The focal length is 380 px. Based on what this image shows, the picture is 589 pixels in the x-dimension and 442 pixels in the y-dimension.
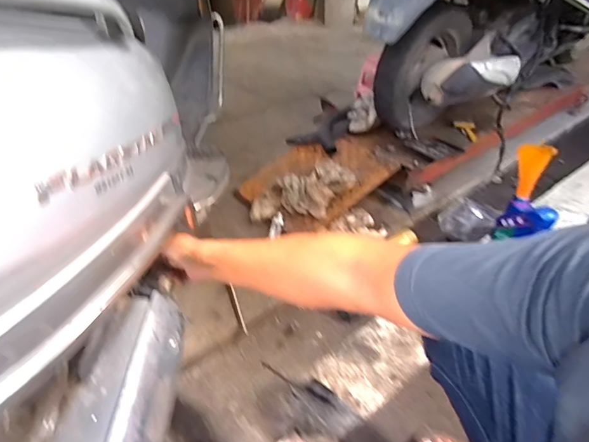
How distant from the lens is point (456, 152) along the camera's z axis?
1259 mm

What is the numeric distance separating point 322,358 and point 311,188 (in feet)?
1.578

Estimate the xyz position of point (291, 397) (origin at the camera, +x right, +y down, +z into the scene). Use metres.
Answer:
(-0.010, 0.367, 0.801)

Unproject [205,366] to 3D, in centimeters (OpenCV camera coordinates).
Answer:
(-20.4, 33.0, 85.8)

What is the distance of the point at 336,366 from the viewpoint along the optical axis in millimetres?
867

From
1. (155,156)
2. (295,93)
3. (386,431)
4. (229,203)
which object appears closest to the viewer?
(155,156)

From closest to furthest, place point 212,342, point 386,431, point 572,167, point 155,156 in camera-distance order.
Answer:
point 155,156 → point 386,431 → point 212,342 → point 572,167

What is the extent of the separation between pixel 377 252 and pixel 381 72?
949 mm

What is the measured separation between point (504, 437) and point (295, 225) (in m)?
0.753

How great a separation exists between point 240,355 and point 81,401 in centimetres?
48.8

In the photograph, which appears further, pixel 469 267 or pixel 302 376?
pixel 302 376

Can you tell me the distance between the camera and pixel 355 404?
2.632 ft

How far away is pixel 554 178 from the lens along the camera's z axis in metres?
1.617

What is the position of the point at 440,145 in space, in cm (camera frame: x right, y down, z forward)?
(46.6, -24.4, 128.9)

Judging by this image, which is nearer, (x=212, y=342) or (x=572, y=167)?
(x=212, y=342)

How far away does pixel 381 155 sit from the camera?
1.272 metres

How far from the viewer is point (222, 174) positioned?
2.347ft

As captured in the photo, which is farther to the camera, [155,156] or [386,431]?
[386,431]

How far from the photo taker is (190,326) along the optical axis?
2.869ft

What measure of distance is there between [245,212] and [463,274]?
947 mm

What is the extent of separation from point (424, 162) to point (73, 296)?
3.351 feet

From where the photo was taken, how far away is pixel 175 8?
3.630 feet

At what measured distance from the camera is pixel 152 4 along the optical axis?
1.073m
